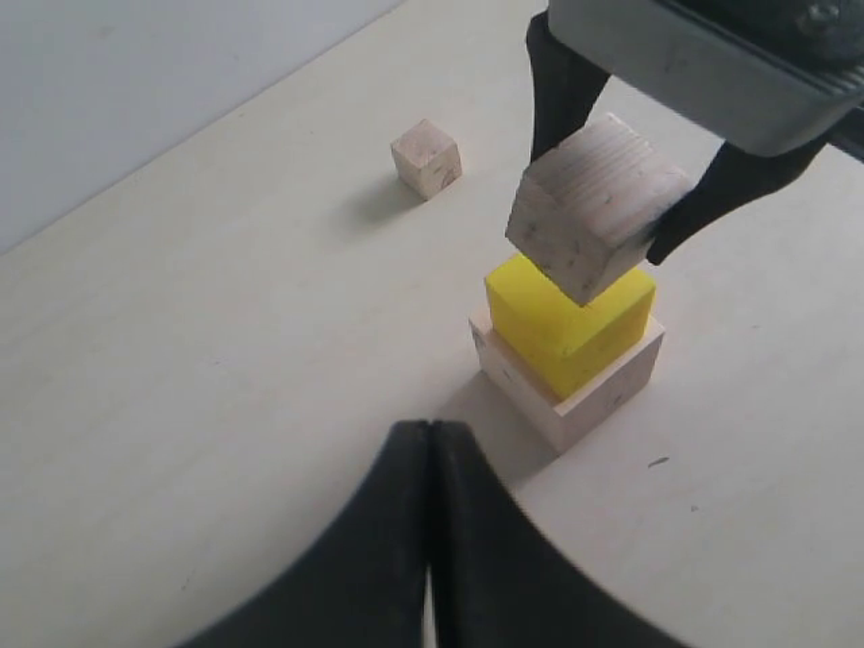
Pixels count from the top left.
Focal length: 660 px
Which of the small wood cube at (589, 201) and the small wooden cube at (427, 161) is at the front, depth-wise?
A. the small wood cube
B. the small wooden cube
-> A. the small wood cube
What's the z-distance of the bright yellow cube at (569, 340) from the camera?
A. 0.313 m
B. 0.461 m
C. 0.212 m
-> A. 0.313 m
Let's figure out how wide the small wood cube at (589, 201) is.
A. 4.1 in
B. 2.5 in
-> B. 2.5 in
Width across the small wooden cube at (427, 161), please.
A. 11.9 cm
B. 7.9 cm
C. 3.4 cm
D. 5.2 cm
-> D. 5.2 cm
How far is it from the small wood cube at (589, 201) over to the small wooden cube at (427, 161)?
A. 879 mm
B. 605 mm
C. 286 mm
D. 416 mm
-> C. 286 mm
